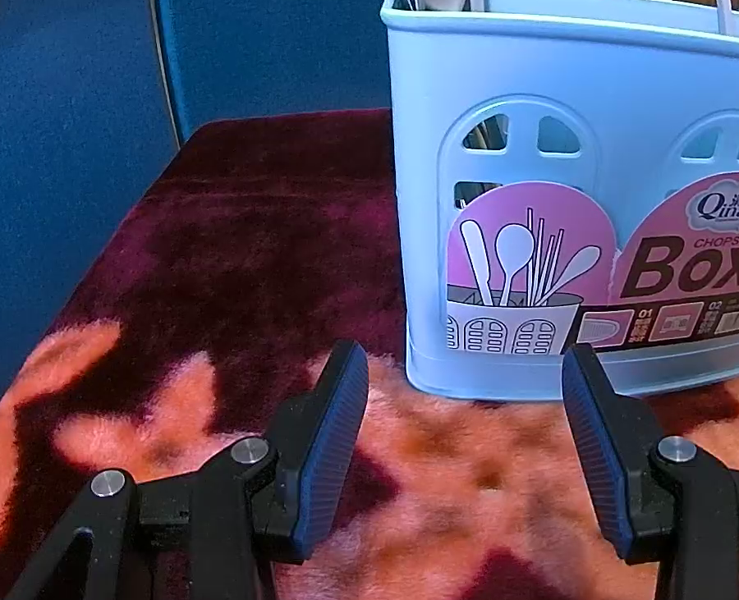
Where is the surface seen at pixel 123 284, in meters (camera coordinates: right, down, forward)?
(-0.139, -0.004, 0.260)

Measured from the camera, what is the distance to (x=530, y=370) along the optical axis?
17.5cm

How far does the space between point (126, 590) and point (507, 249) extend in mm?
126

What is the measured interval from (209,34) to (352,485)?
570 millimetres

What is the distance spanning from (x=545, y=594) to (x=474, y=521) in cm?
3.4

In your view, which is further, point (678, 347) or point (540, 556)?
point (678, 347)

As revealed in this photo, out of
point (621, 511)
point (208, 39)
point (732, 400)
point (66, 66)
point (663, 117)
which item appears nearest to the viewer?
point (621, 511)

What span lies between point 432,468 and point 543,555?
4.8cm

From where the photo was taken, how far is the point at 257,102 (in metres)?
0.655

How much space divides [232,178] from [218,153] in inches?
2.01

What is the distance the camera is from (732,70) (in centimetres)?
9.4

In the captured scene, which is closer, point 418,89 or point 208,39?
point 418,89

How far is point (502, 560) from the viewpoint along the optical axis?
0.137 meters

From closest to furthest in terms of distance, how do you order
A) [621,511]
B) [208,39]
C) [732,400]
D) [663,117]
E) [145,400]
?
1. [621,511]
2. [663,117]
3. [732,400]
4. [145,400]
5. [208,39]

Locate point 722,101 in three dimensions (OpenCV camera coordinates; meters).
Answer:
(0.091, -0.050, 0.100)

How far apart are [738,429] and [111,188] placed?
0.606 meters

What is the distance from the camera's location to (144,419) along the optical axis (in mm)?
189

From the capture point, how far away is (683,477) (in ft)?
0.215

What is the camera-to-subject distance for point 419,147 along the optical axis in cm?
12.9

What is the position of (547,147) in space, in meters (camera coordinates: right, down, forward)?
(0.045, -0.039, 0.119)

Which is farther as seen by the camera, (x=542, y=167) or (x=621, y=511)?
(x=542, y=167)

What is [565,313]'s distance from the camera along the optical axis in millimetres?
154

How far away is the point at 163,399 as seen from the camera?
7.77 inches
